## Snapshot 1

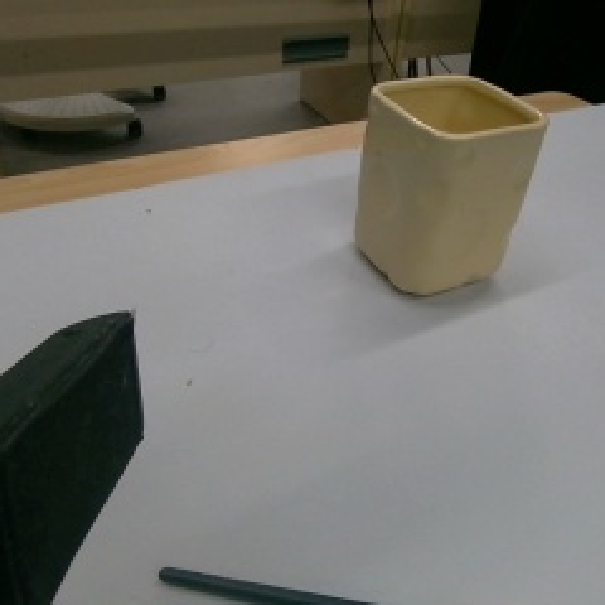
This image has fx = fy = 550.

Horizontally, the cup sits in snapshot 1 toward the right.
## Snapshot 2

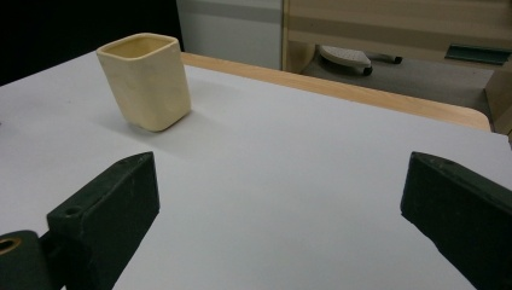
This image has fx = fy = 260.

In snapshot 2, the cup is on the left.
